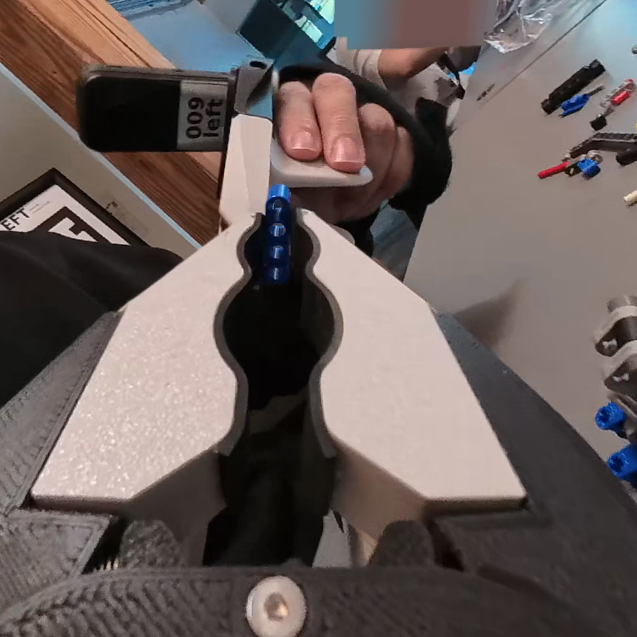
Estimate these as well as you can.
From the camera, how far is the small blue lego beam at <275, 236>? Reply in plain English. Along the camera's viewing axis, the small blue lego beam at <275, 236> is 0.134 metres out.
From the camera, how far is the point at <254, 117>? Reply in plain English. Along the camera's viewing axis, the point at <254, 117> is 0.186 metres out.
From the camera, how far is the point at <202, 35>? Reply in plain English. Along the camera's viewing axis, the point at <202, 35> is 4.527 metres out.
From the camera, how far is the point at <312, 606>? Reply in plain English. Along the camera's viewing axis, the point at <312, 606> is 0.054 metres out.
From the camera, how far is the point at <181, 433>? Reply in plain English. Along the camera's viewing axis, the point at <181, 433> is 0.072 metres out.
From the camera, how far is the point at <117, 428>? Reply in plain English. Along the camera's viewing axis, the point at <117, 428> is 0.072 metres out.
